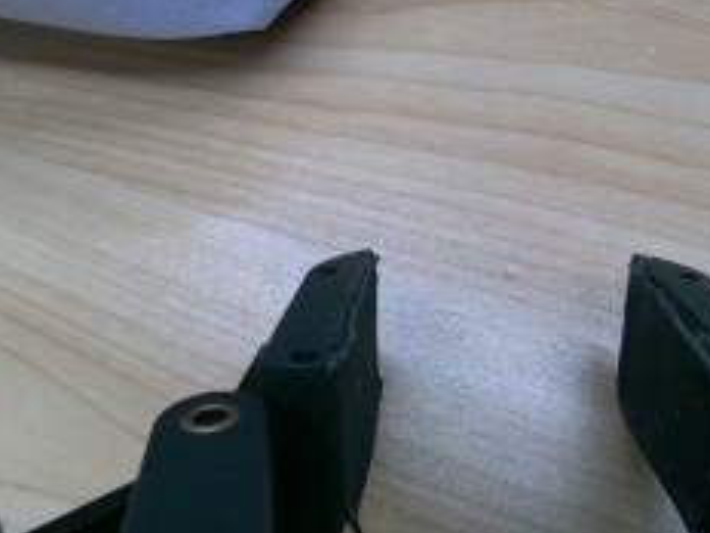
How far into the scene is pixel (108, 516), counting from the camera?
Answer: Roughly 6.8 cm from the viewpoint.
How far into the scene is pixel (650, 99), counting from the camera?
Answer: Roughly 13.6 cm from the viewpoint.
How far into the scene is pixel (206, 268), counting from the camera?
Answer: Roughly 12.5 cm from the viewpoint.
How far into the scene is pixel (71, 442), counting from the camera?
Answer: Roughly 11.0 cm from the viewpoint.
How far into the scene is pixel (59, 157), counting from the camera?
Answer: Roughly 14.3 cm from the viewpoint.
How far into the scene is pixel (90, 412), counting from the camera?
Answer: Roughly 11.3 cm from the viewpoint.
